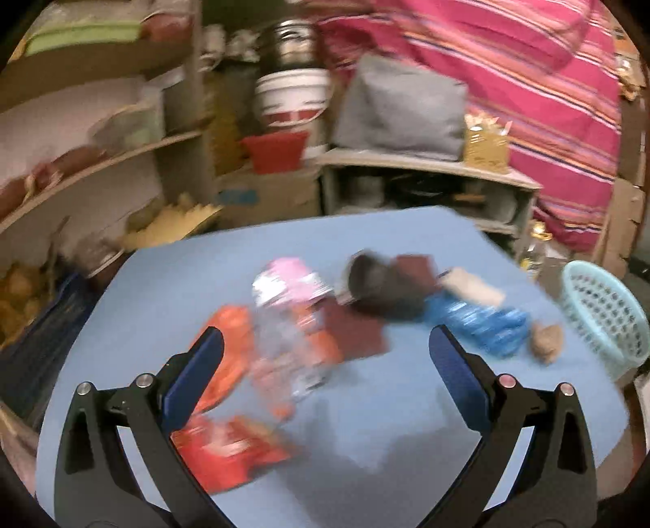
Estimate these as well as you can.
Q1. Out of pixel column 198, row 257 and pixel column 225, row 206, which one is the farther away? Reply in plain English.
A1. It's pixel column 225, row 206.

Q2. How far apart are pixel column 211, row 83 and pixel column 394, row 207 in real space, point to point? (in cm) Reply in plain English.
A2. I'd say 82.3 centimetres.

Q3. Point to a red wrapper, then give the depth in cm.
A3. column 228, row 451, 11.1 centimetres

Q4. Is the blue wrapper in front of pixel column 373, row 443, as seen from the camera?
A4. nope

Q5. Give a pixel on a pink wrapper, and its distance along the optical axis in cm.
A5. column 288, row 280, 28.8 centimetres

